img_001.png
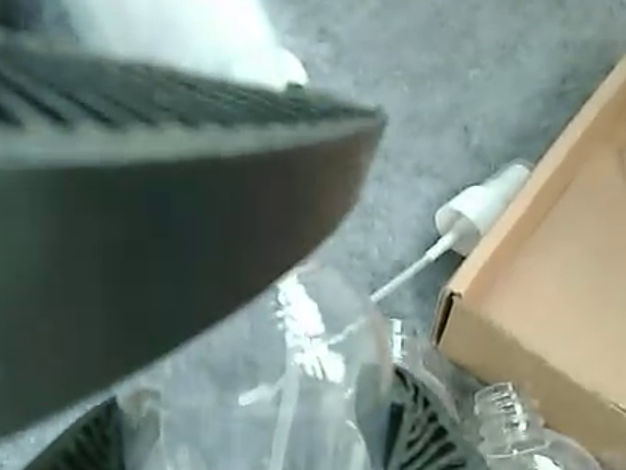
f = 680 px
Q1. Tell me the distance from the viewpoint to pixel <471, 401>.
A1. Roughly 0.237 m.

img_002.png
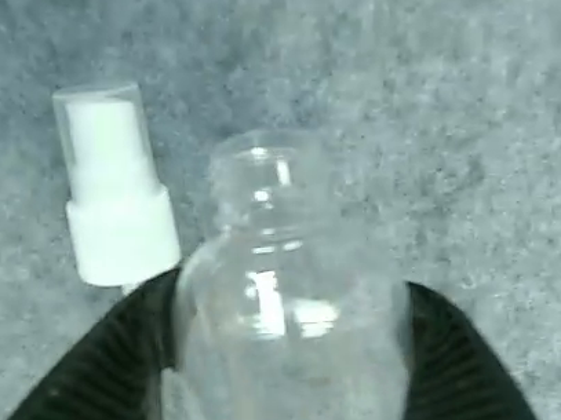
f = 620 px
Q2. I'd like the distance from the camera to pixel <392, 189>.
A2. 0.148 m.

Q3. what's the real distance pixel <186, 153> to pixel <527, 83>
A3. Roughly 0.079 m in a straight line.

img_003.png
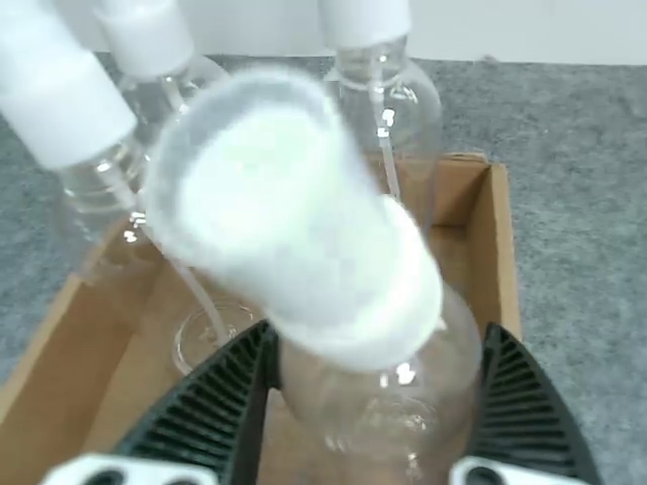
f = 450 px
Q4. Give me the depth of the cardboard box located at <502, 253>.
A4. Around 0.153 m.

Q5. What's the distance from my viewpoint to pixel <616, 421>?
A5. 0.156 m or so.

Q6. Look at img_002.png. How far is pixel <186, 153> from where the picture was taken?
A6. Roughly 0.145 m.

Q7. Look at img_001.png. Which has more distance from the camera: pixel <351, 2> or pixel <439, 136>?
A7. Pixel <351, 2>, I'd say.

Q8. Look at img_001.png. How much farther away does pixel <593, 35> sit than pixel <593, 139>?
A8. Roughly 0.052 m farther from the camera.

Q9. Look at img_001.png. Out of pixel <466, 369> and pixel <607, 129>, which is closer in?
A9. I'd say pixel <466, 369>.

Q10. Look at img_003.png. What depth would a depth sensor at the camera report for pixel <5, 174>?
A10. The depth is 0.266 m.

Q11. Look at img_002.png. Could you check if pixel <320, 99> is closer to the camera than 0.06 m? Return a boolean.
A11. false

